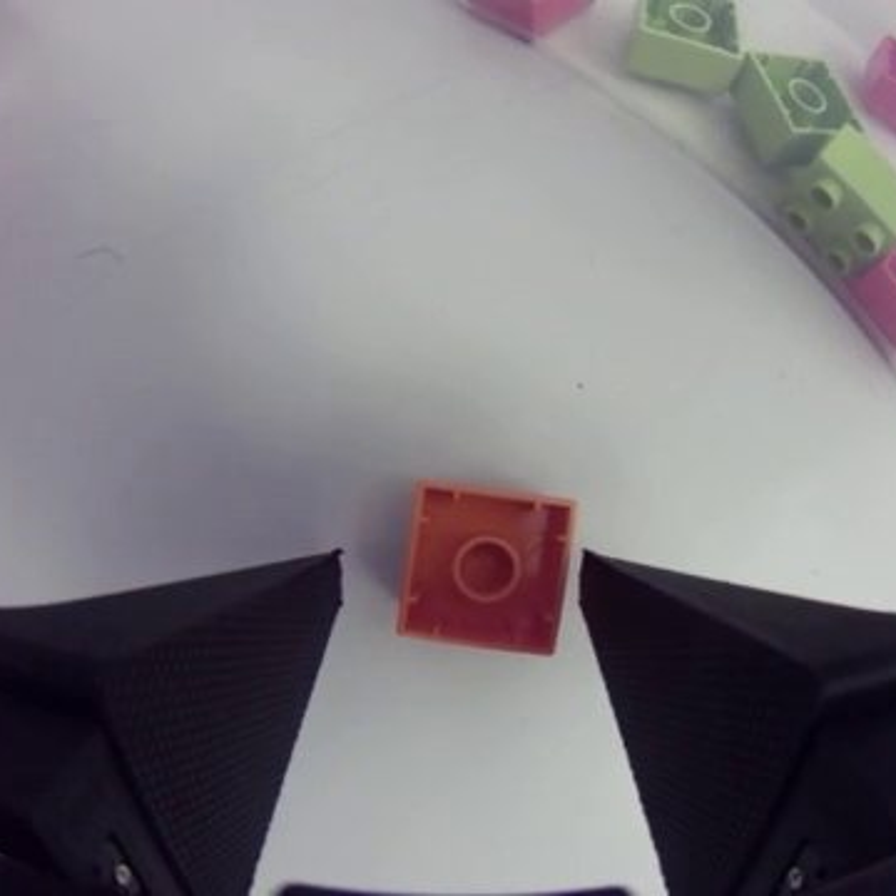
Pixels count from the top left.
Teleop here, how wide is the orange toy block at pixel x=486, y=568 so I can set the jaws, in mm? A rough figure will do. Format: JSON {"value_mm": 31}
